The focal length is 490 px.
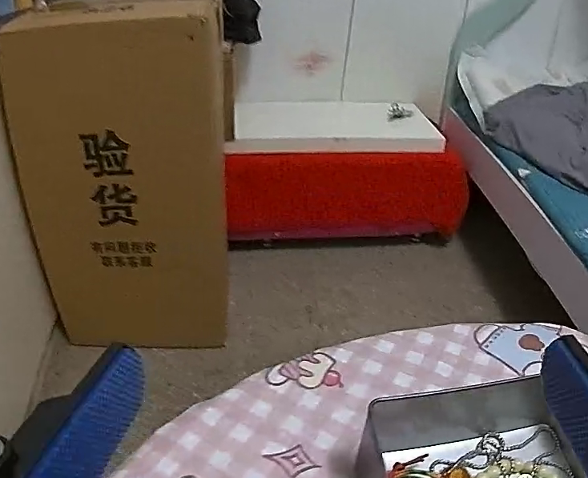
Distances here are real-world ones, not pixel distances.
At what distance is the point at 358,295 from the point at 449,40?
924mm

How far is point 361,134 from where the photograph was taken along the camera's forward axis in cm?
144.2

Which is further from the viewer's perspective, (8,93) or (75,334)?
(75,334)

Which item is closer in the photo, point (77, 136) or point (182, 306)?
point (77, 136)

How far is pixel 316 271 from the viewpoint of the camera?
153.9cm

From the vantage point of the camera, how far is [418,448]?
29.0 centimetres

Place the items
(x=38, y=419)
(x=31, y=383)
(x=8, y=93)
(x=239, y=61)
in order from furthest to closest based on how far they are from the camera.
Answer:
(x=239, y=61)
(x=31, y=383)
(x=8, y=93)
(x=38, y=419)

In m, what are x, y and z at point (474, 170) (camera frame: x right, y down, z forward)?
(0.568, -0.215, 1.479)

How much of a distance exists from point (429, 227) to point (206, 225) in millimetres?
808

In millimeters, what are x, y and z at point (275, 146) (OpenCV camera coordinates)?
(-55, -265, 1399)

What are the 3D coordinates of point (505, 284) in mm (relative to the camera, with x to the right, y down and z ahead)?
(679, 155, 1499)

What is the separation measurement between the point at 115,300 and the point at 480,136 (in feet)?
3.782

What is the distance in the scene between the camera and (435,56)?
1.585 metres

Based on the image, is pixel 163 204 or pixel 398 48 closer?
pixel 163 204

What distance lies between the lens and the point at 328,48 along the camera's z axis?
154.8cm

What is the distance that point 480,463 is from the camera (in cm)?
28.0

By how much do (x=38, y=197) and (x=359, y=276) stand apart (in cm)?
95.8

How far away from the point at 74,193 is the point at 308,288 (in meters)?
0.751

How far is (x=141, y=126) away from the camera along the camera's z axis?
90.9 cm

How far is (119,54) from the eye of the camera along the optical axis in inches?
32.00

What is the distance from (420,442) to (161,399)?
975 millimetres

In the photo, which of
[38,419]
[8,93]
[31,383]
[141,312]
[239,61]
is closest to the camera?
[38,419]

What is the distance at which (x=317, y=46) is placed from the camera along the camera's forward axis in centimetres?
154.1
